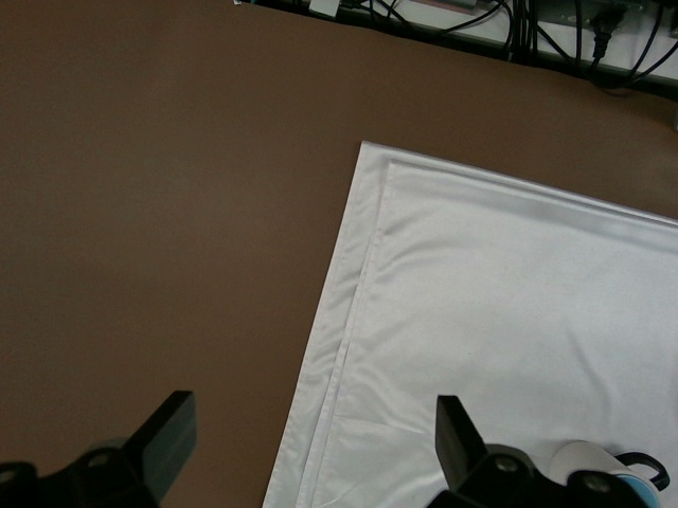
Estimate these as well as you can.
1. What distance is the cloth @ (507, 295) from the camera at?
[A] 3 in
[B] 22 in
[C] 11 in
[D] 6 in
B
2. From this vantage point, how far off is the mug @ (584, 460)?
[A] 11 in
[B] 20 in
B
3. Find out if the spot at (644, 405) is farther than 30 in from the camera
[A] No
[B] Yes
A
4. Checking: how far is the spot at (364, 307) from my camera right now?
[A] 204 in
[B] 22 in
[C] 97 in
[D] 46 in
B
5. Could you tell me how far apart the mug @ (584, 460) and the cloth @ (507, 295) really are?
[A] 9 in
[B] 4 in
[C] 19 in
[D] 2 in
A
6. So how far away from us is the spot at (396, 301) in this picture?
[A] 22 in
[B] 10 in
A
7. What's the range from the camera to the spot at (289, 357)?
[A] 12 in
[B] 22 in
[C] 6 in
[D] 41 in
B
8. Judge whether the spot at (606, 254) lies more than 40 in away from the camera.
[A] Yes
[B] No
B
